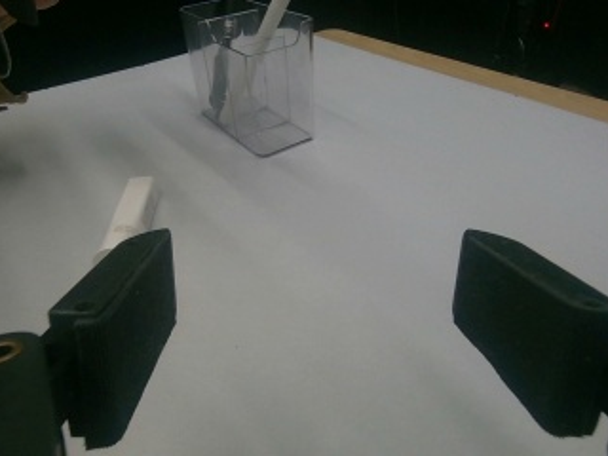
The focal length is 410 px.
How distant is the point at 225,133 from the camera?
1.280 feet

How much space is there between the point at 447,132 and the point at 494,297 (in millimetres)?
320

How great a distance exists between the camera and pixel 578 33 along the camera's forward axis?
5.640ft

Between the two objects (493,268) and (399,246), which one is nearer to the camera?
(493,268)

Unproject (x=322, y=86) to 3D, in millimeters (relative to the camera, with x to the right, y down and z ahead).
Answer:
(20, -161, 473)

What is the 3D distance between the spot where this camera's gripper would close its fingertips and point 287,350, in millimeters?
109

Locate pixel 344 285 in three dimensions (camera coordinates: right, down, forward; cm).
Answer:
(2.3, 3.3, 23.9)

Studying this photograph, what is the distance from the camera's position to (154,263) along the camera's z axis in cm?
7.5

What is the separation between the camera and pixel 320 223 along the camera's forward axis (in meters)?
0.285

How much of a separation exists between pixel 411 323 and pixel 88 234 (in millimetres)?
221

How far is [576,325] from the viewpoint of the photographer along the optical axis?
0.071 meters

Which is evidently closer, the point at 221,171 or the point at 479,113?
the point at 221,171

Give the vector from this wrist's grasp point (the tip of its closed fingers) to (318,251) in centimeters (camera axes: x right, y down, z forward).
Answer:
(0.9, 0.9, 15.0)

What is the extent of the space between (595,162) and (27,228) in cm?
43.3

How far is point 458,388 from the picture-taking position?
7.49 inches

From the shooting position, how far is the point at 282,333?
0.214 meters

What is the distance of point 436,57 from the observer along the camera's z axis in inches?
23.22

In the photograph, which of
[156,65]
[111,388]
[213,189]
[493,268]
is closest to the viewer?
[111,388]

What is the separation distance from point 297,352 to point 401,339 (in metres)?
0.053

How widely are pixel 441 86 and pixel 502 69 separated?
1.659 metres

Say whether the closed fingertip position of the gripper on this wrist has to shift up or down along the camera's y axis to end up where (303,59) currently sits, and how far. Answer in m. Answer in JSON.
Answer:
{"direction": "up", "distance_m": 0.138}

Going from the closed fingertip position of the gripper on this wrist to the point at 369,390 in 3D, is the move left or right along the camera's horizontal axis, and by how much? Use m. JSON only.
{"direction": "right", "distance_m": 0.030}

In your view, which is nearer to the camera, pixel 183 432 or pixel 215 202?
pixel 183 432

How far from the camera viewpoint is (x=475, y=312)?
97 mm

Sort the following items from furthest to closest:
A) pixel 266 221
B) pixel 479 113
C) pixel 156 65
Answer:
1. pixel 156 65
2. pixel 479 113
3. pixel 266 221

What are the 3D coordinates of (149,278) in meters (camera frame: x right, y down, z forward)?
(-0.028, 0.009, 0.073)
